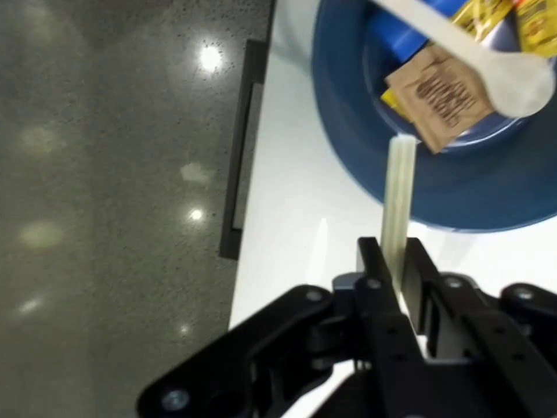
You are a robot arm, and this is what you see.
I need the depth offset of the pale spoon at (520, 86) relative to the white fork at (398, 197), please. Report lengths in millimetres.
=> 80
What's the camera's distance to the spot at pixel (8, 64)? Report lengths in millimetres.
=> 1139
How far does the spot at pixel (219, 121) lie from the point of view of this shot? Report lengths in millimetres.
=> 1159
